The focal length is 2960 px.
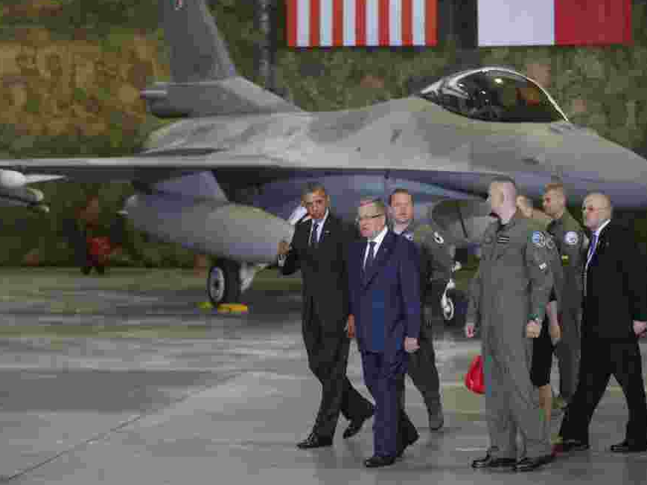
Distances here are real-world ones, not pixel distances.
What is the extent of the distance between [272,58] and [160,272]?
497 centimetres

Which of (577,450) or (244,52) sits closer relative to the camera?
(577,450)

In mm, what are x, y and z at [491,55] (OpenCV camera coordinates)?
(3367, -3764, 59573)

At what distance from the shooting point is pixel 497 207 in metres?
18.3

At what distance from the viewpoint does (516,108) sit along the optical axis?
3863 cm

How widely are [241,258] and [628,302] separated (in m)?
20.6

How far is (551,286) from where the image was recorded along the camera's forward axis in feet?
58.9

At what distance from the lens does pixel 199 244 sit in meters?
41.3

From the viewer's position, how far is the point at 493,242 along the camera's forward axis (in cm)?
1832

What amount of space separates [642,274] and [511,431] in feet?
5.18

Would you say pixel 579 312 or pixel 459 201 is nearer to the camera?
pixel 579 312

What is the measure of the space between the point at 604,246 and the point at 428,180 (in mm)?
19693

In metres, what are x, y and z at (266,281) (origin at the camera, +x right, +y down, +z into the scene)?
(-1.09, 0.75, 56.56)

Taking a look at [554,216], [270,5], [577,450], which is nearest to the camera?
[577,450]

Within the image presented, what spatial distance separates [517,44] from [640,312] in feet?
132

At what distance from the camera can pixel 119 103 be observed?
62.7 meters

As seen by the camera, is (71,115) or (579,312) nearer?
(579,312)

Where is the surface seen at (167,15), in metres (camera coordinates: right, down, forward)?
(-2.67, -3.87, 50.58)

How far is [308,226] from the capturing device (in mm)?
20422

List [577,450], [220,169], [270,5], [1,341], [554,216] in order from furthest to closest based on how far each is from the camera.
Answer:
[270,5], [220,169], [1,341], [554,216], [577,450]

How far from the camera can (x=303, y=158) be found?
4209cm

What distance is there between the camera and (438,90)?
40.1m

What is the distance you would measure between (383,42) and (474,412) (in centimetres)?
3740
